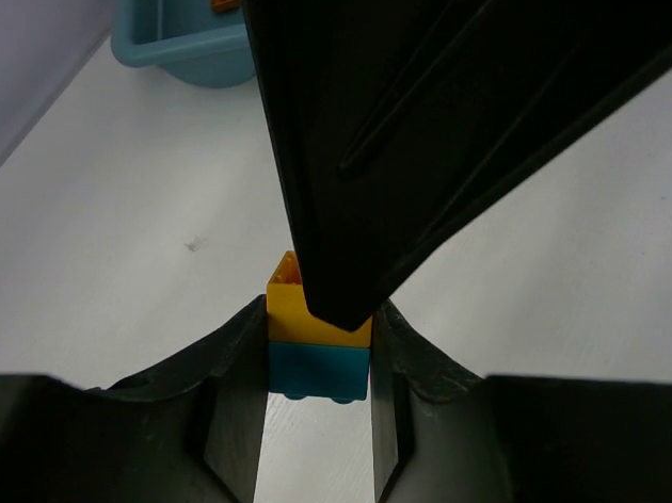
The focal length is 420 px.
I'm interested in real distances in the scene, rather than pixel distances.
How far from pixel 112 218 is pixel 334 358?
0.378 m

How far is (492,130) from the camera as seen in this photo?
0.224 ft

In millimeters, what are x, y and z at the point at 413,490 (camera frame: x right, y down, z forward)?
(13, 40, 69)

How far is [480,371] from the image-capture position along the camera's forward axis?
335 millimetres

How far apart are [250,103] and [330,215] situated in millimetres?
402

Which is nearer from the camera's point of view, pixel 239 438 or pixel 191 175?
pixel 239 438

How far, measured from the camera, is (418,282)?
0.363 metres

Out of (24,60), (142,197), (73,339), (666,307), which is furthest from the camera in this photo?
(24,60)

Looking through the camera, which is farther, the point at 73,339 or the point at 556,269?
the point at 73,339

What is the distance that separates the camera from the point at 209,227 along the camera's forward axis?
0.404 metres

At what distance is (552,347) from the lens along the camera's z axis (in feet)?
1.096

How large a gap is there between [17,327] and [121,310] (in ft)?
0.360

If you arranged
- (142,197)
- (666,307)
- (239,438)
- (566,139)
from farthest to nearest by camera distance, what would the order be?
(142,197), (666,307), (239,438), (566,139)

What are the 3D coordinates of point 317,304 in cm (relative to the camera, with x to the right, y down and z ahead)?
(-0.4, 1.1, 8.9)

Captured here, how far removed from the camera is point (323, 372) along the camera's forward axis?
0.421 ft

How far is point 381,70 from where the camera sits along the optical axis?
0.210ft

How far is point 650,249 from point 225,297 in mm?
368

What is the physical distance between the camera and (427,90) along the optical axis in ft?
0.211

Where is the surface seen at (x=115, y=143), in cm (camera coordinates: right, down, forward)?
(-23.9, -11.7, 44.8)

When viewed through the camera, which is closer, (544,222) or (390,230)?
(390,230)

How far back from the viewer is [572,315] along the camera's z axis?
0.339 meters

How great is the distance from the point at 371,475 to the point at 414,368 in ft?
0.934

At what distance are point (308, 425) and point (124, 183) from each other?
0.307 m
